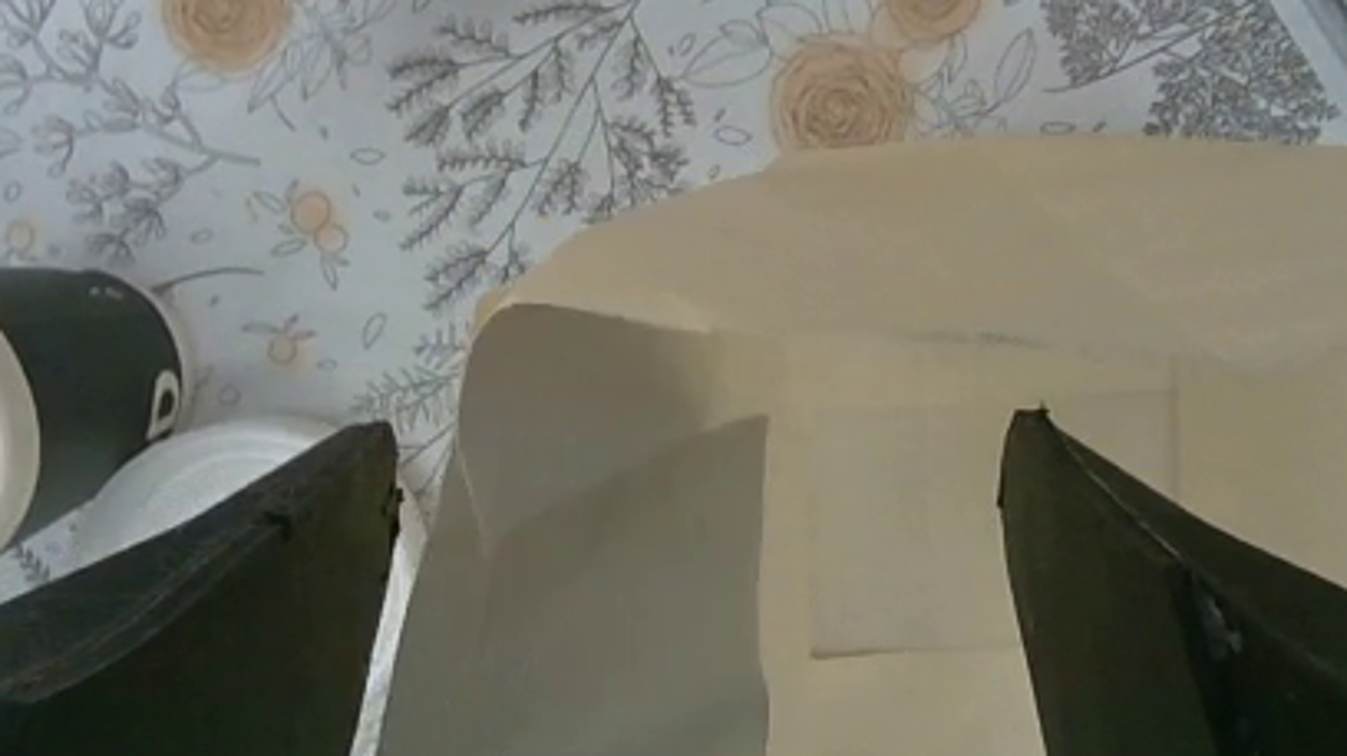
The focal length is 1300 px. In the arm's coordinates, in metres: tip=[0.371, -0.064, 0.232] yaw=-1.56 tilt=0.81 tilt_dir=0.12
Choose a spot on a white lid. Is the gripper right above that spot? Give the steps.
White lid: at (193, 473)
Spot straight below the gripper: (803, 307)
Offset right in the picture ≈ -0.168 m
Offset up in the picture ≈ -0.045 m
Picture right, in the arm's axes = (cos(yaw), sin(yaw)) = (cos(-1.56), sin(-1.56)) = (0.011, -1.000)
Picture up, in the arm's axes = (-sin(yaw), cos(yaw)) = (1.000, 0.011)
Move = offset right × picture right + offset up × picture up = -0.168 × (0.011, -1.000) + (-0.045) × (1.000, 0.011) = (-0.047, 0.168) m
Goal = tip + move = (0.371, -0.064) + (-0.047, 0.168) = (0.324, 0.104) m
Length of the move = √((-0.047)² + 0.168²) = 0.174 m
Lined up (within 0.02 m)? 0.174 ≥ 0.02, so no
